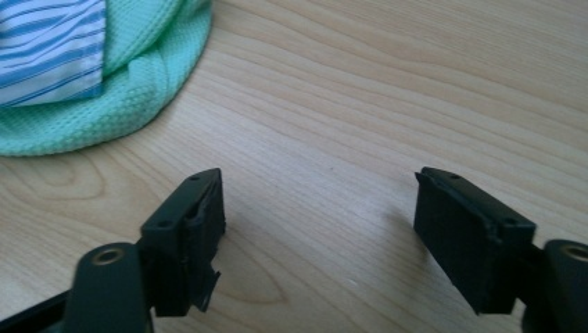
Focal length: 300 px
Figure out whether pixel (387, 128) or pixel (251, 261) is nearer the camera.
pixel (251, 261)
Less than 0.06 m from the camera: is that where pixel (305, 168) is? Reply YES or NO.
NO.
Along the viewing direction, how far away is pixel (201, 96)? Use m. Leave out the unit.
0.134
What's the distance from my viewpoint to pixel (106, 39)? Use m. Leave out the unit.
0.133
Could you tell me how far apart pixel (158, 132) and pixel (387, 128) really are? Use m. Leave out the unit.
0.096
